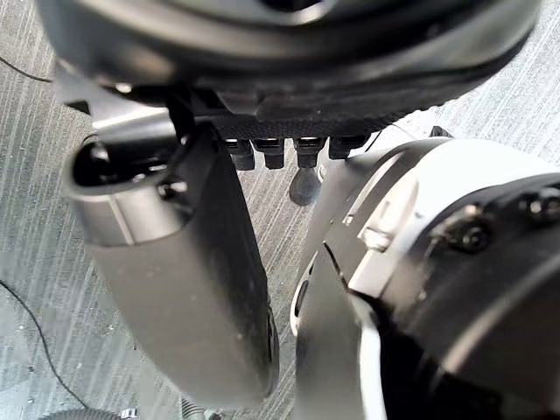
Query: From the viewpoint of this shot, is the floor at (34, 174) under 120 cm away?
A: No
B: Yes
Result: B
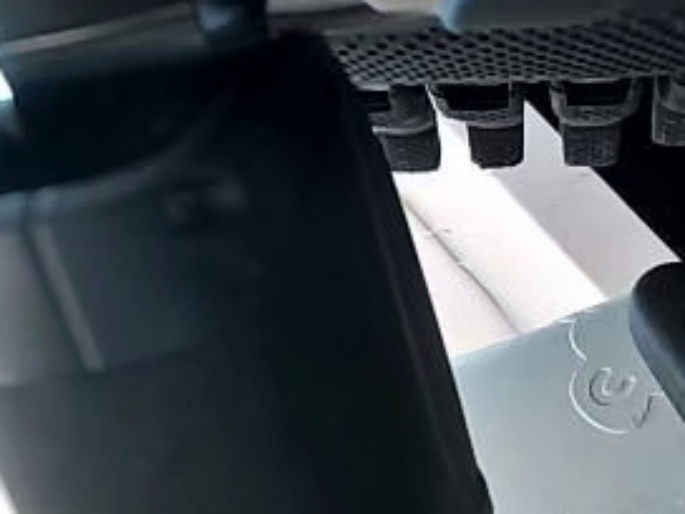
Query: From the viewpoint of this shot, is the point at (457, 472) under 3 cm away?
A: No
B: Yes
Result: A
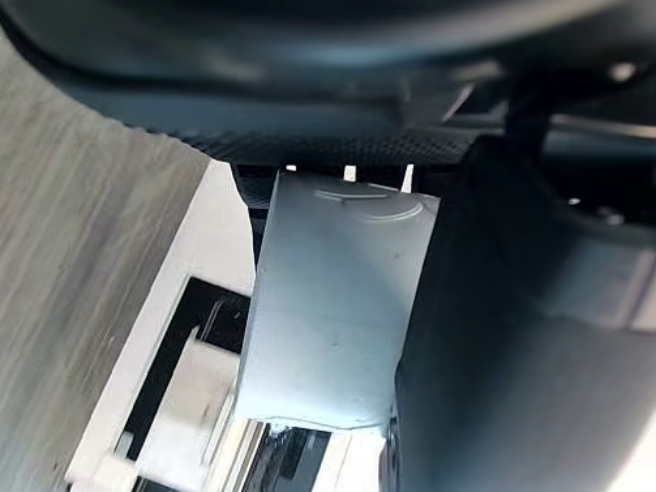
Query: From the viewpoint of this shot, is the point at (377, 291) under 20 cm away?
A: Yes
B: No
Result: A
